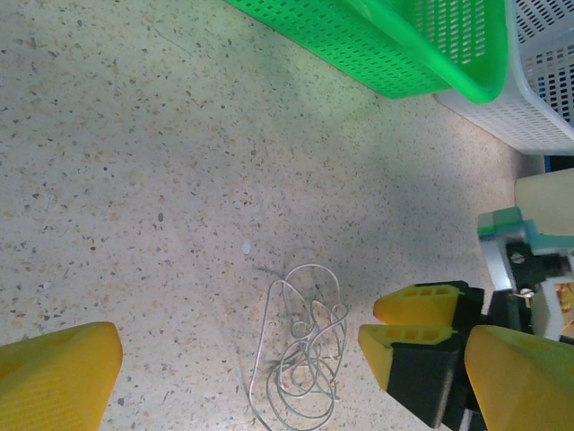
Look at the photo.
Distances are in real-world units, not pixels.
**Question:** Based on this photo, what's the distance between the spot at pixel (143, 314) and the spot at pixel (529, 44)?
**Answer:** Best guess: 0.729m.

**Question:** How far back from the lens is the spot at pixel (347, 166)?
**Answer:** Approximately 0.322m.

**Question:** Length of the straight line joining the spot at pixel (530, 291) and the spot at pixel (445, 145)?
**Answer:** Roughly 0.287m.

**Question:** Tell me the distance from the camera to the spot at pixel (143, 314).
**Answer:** That's 0.203m.

